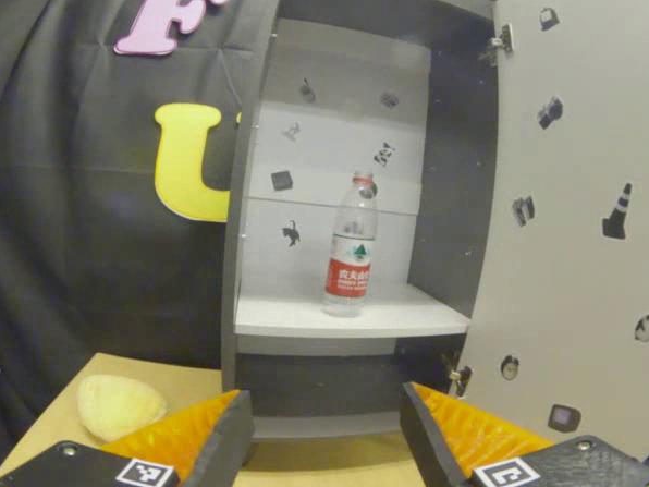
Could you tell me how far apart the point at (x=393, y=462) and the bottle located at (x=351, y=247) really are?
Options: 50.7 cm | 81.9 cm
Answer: 50.7 cm
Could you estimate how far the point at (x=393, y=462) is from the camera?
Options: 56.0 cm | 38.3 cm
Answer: 56.0 cm
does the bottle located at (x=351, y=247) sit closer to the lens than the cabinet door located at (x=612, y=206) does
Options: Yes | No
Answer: No
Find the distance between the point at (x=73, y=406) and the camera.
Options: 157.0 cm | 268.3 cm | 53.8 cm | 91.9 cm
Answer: 53.8 cm
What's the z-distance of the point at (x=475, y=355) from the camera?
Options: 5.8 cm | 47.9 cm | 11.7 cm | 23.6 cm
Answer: 47.9 cm
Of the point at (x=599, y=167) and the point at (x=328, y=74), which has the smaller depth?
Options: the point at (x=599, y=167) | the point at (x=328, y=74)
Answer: the point at (x=599, y=167)
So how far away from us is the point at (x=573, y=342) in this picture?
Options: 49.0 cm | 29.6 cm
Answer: 29.6 cm
